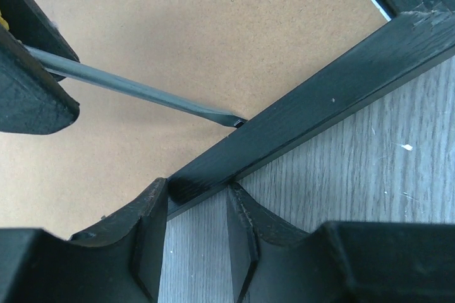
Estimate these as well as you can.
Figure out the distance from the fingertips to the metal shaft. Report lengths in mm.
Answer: ~90 mm
